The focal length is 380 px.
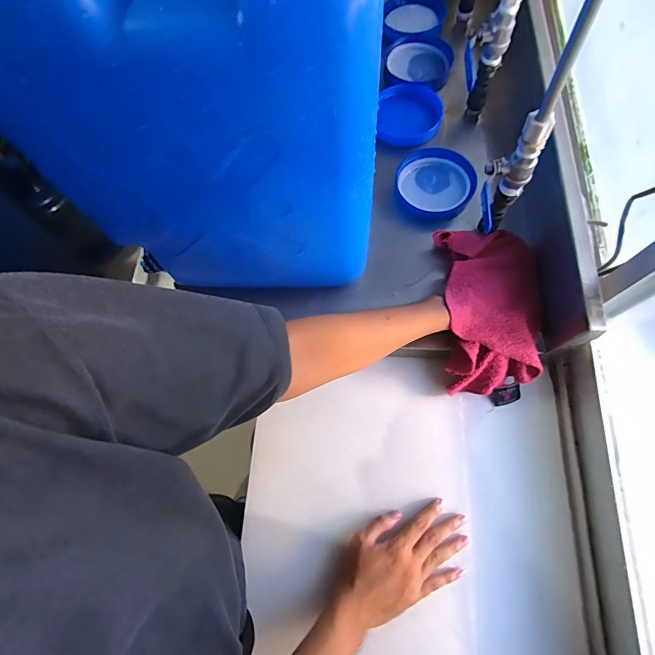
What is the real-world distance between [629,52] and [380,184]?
1.219 feet

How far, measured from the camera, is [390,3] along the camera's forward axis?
0.749 m

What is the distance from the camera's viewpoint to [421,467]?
51.1 cm

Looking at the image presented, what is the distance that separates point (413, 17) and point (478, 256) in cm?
55.0

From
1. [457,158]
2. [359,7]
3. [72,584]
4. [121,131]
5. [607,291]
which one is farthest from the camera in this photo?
[457,158]

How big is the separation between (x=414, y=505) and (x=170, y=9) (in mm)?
544

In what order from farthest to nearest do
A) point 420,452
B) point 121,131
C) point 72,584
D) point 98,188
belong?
1. point 420,452
2. point 98,188
3. point 121,131
4. point 72,584

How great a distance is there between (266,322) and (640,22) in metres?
0.635

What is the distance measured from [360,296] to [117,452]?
0.393 metres

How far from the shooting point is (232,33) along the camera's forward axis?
0.767 feet

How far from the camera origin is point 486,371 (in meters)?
0.503

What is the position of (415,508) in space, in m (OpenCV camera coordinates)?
(0.114, 0.235, 0.489)

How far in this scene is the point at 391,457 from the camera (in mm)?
519

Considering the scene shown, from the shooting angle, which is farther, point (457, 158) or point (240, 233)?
point (457, 158)

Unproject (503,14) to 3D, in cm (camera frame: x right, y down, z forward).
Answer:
(23.9, -42.4, 51.2)

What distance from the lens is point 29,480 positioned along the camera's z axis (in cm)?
16.7

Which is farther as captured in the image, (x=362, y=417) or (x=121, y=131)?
(x=362, y=417)

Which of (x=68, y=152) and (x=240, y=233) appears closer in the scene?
(x=68, y=152)

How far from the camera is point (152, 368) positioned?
226 mm

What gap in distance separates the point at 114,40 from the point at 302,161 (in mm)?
144

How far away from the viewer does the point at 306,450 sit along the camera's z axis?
526 mm

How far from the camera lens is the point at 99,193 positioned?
36.2 cm

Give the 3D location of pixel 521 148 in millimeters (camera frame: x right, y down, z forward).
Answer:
(217, -200, 423)
